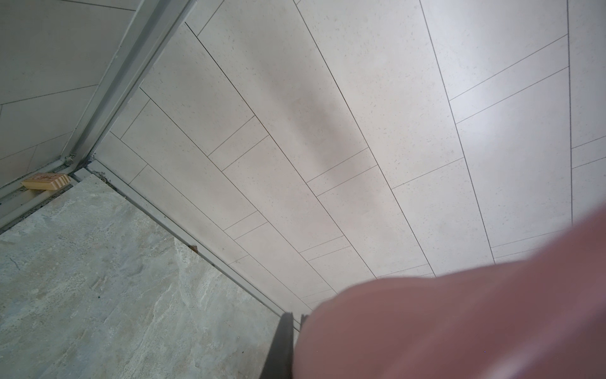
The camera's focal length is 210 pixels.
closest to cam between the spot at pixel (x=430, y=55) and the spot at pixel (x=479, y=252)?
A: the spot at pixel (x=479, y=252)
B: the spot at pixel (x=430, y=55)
B: the spot at pixel (x=430, y=55)
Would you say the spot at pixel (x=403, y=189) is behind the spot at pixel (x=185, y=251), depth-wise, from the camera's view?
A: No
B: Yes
A: No
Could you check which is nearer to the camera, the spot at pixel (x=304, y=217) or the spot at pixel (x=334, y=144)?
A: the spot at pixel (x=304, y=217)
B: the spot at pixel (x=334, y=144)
B: the spot at pixel (x=334, y=144)
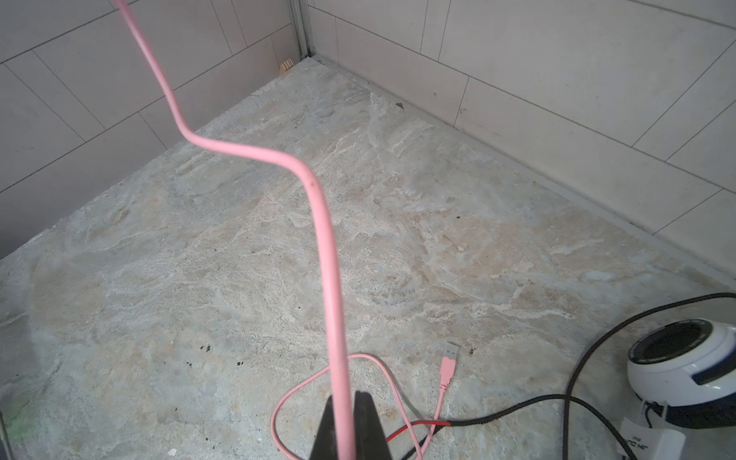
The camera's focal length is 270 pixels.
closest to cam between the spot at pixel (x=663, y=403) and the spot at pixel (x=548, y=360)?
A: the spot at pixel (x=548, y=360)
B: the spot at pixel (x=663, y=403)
B: the spot at pixel (x=663, y=403)
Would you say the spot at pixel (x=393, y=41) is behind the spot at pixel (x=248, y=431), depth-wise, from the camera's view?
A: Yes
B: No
A: Yes
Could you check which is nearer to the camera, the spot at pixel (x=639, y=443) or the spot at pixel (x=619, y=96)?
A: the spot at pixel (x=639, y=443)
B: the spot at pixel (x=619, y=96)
A: the spot at pixel (x=639, y=443)
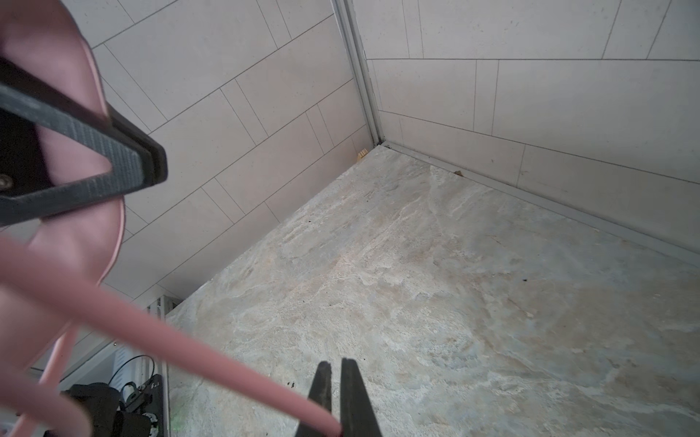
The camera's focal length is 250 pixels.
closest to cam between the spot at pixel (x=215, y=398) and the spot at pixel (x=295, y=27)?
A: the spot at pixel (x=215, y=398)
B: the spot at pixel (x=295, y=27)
A: the spot at pixel (x=215, y=398)
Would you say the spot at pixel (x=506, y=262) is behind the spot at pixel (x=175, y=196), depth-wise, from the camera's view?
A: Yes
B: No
B: No
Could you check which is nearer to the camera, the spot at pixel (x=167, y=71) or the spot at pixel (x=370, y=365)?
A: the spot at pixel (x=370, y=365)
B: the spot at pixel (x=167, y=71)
A: the spot at pixel (x=370, y=365)
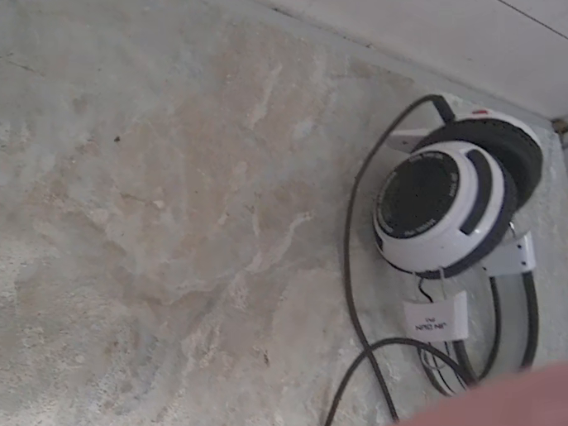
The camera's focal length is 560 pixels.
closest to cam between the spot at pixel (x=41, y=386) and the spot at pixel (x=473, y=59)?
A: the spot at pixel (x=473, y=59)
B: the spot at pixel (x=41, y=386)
B: the spot at pixel (x=41, y=386)
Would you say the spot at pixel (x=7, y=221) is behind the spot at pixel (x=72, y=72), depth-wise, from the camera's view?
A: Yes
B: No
B: No
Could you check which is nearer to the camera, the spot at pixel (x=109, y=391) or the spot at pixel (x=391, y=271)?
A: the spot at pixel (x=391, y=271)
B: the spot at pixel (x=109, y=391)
B: the spot at pixel (x=109, y=391)
